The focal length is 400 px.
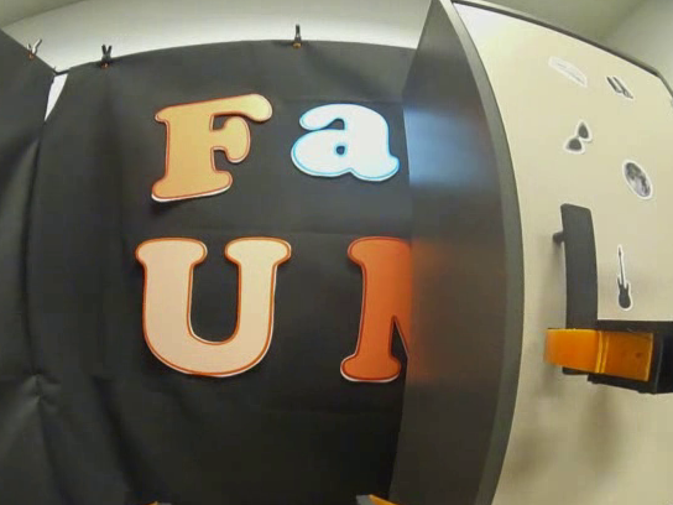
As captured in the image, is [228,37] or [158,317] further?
[228,37]

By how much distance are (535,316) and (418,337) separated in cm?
32.0

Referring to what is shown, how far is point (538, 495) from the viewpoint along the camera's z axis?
10.35 inches

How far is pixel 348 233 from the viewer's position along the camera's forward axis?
81.7 centimetres

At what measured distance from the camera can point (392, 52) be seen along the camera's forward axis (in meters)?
1.024

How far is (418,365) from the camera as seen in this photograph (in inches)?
22.49

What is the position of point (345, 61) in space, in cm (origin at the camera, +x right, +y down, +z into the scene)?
(5.4, -61.5, 100.0)

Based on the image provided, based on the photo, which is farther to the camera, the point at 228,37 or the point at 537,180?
the point at 228,37

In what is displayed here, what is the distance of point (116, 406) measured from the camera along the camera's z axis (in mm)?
695

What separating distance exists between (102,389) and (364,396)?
0.574 m

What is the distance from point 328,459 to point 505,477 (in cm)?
52.5

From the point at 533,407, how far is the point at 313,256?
1.875ft

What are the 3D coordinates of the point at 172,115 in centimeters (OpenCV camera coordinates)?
(-38.3, -40.9, 88.3)

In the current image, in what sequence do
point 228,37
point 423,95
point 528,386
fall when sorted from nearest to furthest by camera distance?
1. point 528,386
2. point 423,95
3. point 228,37

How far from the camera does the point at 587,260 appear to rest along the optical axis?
0.265m

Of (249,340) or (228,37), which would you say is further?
(228,37)

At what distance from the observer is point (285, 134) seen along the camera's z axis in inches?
35.08

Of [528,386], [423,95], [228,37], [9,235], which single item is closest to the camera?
[528,386]

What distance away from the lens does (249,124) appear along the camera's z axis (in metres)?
0.890

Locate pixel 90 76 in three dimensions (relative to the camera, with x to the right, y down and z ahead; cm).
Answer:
(-68.0, -65.8, 92.4)

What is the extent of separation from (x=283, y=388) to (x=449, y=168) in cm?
53.9

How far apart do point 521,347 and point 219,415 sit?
624 mm

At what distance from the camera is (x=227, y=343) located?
0.736 m
